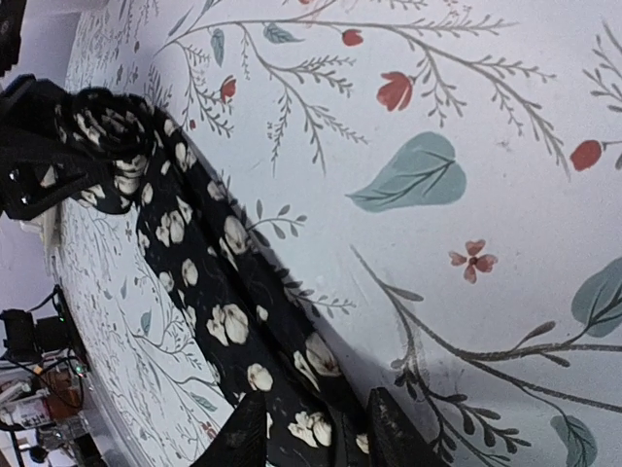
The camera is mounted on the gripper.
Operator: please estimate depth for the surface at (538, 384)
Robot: I'd say 64 mm.
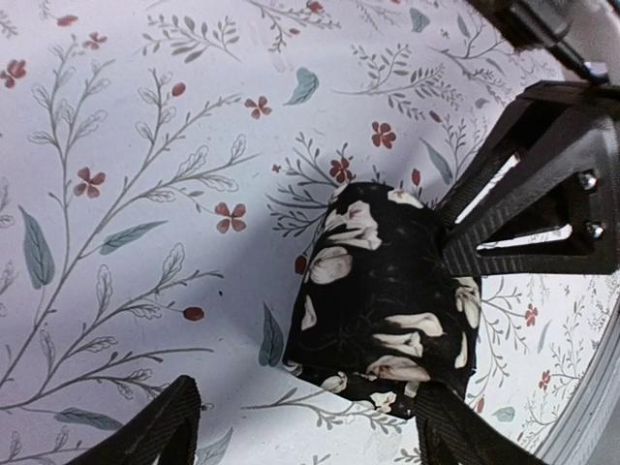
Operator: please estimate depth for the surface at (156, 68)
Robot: I'd say 132 mm.
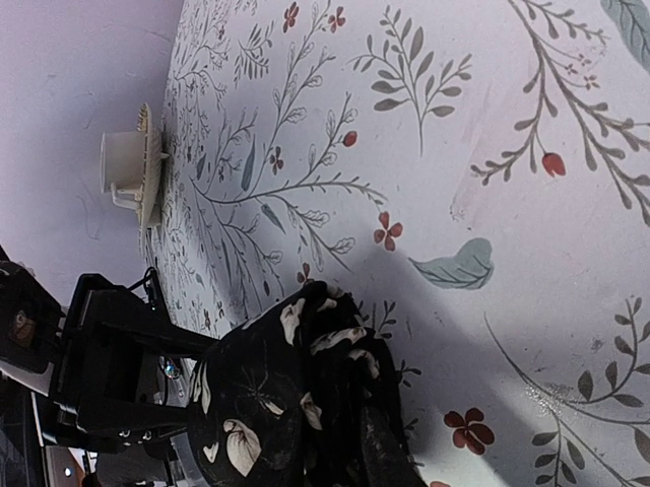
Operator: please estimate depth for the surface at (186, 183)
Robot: I'd say 335 mm.
